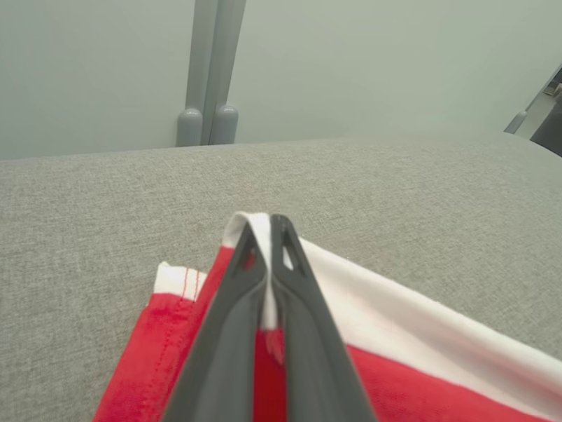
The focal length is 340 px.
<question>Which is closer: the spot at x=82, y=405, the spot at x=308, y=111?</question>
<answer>The spot at x=82, y=405, by the look of it.</answer>
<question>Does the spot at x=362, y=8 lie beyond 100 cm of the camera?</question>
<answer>no</answer>
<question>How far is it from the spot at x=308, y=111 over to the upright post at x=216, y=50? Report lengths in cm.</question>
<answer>Estimated: 22.7 cm.</answer>
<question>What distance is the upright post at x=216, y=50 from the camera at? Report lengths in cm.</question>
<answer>The depth is 48.8 cm.</answer>
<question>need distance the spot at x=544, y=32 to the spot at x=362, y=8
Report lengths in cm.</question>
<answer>I get 56.8 cm.</answer>
